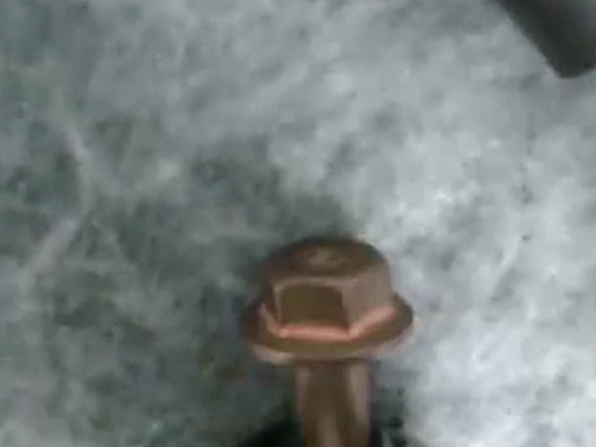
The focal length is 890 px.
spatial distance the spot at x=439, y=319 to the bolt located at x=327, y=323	0.6 inches
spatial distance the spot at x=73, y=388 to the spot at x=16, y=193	1.0 inches
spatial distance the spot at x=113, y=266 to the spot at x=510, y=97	2.0 inches
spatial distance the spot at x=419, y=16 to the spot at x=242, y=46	0.8 inches
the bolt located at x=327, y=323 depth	4.0 inches
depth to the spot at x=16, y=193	4.2 inches
